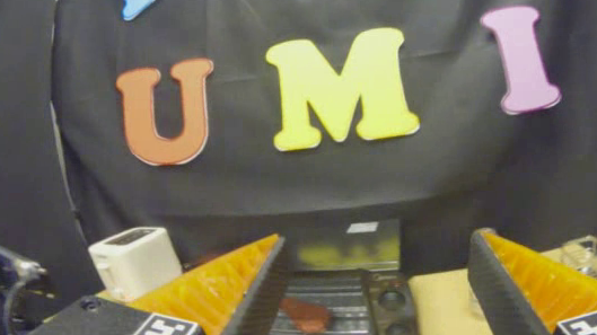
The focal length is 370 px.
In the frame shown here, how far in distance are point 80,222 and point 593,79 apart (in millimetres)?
1675

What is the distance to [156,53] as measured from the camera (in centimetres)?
98.1

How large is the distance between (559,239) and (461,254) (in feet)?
0.896

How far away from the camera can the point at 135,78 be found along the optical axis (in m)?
0.997

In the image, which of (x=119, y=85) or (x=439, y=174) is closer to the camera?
(x=439, y=174)

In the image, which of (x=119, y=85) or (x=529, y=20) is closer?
(x=529, y=20)

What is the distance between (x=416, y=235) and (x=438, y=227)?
58 millimetres

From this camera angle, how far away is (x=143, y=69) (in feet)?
3.248

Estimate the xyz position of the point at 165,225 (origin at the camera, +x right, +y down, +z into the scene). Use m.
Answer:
(-0.399, 0.206, 1.025)

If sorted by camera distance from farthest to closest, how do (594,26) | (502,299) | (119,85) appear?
(119,85)
(594,26)
(502,299)

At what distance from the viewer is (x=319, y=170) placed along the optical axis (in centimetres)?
91.5

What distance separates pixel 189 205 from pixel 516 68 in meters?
0.968

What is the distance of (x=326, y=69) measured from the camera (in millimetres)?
893

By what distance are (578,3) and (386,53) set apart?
0.594 m

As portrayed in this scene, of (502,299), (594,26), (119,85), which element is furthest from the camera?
(119,85)

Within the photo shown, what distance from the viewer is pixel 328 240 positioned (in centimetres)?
61.0

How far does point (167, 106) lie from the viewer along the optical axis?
0.983m

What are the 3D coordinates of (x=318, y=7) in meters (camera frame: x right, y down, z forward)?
(0.042, -0.480, 0.885)

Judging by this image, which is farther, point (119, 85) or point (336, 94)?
point (119, 85)

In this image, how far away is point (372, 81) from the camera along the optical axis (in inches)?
34.13

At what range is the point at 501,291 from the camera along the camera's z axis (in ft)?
0.351

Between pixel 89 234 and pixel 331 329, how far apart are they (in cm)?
96.5

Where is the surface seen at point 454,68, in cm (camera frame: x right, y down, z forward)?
(38.2, -27.2, 80.7)
